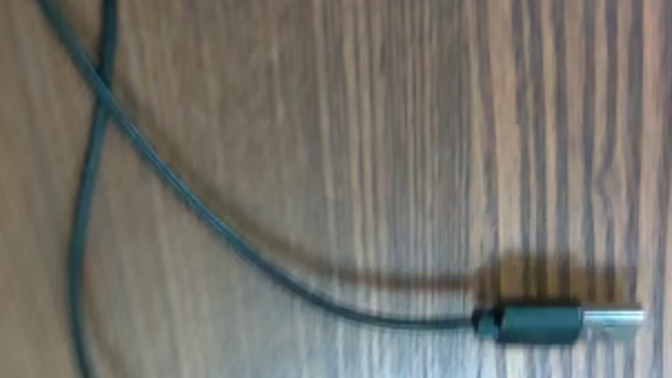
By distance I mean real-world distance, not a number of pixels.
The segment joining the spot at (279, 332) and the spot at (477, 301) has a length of 2.0 inches.
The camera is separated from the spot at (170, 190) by 7.1 inches.
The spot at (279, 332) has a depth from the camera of 7.5 inches.
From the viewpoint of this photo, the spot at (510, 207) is 6.8 inches away.
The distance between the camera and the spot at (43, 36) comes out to 6.7 inches.
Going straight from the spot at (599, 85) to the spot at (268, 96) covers 2.7 inches.
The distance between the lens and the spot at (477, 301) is 7.1 inches.
